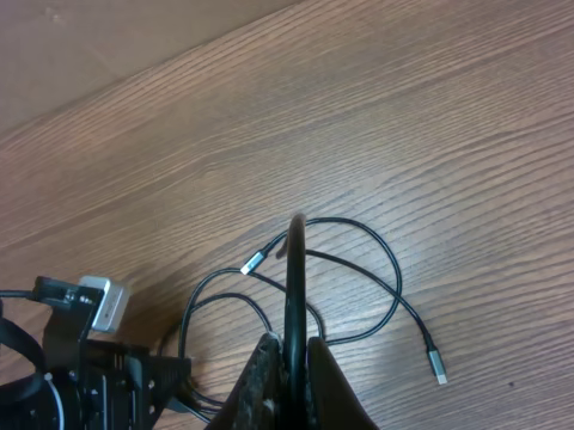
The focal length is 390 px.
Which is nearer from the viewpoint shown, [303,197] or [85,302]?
[85,302]

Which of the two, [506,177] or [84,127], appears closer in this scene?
[506,177]

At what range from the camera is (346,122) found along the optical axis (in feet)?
1.425

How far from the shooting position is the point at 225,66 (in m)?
0.489

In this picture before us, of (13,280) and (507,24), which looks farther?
(13,280)

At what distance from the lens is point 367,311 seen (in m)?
0.386

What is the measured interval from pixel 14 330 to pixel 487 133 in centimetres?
43.8

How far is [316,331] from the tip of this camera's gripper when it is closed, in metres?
0.312

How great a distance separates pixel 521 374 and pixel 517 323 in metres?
0.045

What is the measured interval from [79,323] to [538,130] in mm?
457

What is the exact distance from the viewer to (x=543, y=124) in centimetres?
38.3

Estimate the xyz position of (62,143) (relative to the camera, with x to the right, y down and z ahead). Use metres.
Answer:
(-0.297, -0.095, 0.524)

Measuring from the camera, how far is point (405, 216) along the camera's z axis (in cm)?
39.6

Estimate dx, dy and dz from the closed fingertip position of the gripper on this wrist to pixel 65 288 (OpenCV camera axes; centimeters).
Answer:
(-18.2, 2.5, 22.3)

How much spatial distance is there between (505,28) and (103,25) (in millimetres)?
449

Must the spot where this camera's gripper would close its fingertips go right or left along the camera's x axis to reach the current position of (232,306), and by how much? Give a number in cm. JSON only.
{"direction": "left", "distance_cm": 6.2}

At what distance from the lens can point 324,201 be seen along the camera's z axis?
42.1 centimetres

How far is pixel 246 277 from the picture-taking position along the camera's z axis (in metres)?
0.424

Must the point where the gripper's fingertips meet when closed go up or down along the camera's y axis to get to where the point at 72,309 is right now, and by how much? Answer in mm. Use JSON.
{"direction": "down", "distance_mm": 40}

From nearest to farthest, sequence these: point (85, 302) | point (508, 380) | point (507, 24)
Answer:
point (85, 302)
point (508, 380)
point (507, 24)

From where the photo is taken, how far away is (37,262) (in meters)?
0.493

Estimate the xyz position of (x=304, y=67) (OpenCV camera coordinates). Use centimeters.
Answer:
(2.1, -17.7, 46.2)

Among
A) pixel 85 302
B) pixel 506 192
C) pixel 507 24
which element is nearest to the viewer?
pixel 85 302

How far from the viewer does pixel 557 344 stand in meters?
0.340

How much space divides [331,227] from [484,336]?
18.0cm

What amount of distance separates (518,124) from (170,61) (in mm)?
424

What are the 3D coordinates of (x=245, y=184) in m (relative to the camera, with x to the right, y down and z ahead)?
(-0.047, -0.035, 0.447)
